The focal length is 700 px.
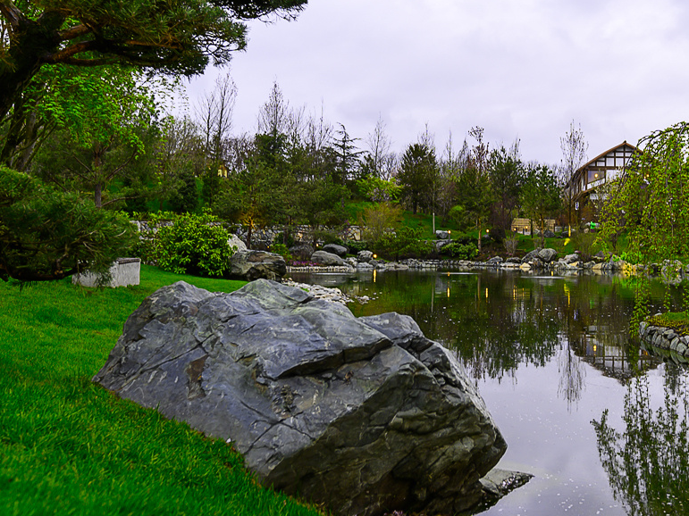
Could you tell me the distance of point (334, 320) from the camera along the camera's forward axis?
6947 mm

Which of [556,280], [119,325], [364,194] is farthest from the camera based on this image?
[364,194]

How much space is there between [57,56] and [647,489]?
780cm

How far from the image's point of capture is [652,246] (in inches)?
683

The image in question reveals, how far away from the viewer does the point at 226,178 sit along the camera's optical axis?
154 feet

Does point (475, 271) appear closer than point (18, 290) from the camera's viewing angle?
No

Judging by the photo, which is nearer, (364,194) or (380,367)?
(380,367)

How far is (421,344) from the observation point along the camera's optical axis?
6.98 metres

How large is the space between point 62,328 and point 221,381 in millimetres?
7410

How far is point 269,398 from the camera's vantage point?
6.40 metres

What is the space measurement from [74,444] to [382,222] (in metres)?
44.4

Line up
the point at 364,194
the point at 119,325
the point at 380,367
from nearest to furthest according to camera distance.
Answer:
the point at 380,367 → the point at 119,325 → the point at 364,194

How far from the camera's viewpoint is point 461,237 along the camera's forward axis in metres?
55.0

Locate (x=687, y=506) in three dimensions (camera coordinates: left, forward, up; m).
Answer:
(-3.64, 7.09, -2.60)

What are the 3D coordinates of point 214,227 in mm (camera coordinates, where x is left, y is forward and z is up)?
(4501, 26488, 1246)

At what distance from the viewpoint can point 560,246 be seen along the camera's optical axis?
51989 millimetres

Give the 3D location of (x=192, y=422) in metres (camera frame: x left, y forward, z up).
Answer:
(1.28, 6.62, -1.44)

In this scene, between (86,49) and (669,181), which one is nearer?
(86,49)

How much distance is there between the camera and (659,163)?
1736 cm

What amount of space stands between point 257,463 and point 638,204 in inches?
599

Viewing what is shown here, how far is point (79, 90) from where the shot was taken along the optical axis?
49.7 ft

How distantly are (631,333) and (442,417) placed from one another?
532 inches

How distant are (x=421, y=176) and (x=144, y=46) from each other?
5104 cm
